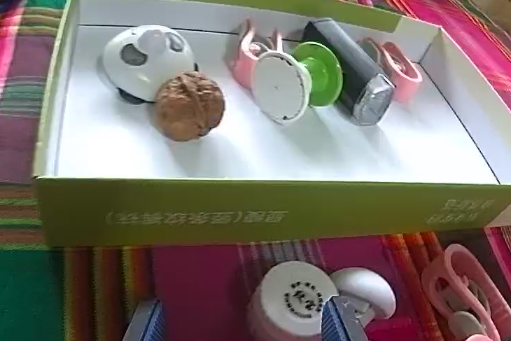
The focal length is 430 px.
Grasp planning: width of the walnut at x=187, y=103? Measure in centimeters. Roughly is fine.
3 cm.
Pick the nearer of the walnut at x=187, y=103 and the green-and-white box.
The walnut.
